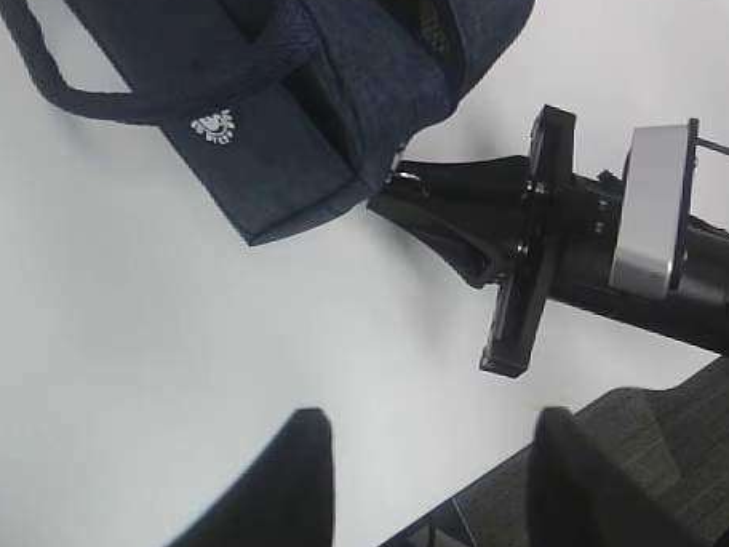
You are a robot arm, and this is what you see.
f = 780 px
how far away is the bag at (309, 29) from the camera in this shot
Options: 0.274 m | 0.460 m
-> 0.274 m
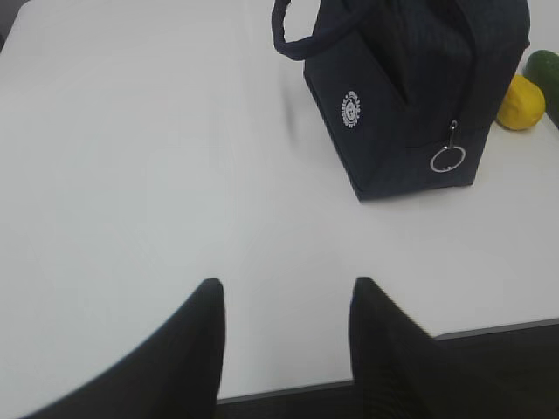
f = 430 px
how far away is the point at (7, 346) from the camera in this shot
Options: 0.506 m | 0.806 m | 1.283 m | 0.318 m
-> 0.318 m
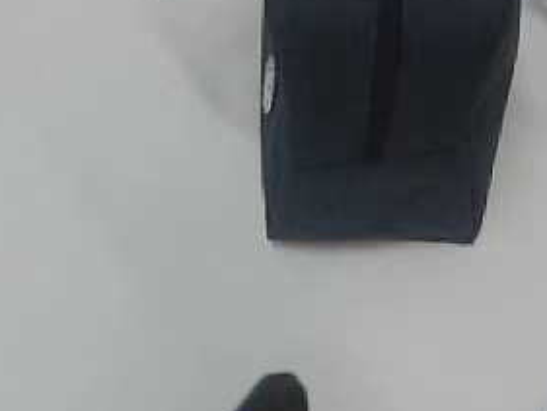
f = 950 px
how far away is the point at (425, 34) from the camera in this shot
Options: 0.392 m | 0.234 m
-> 0.392 m
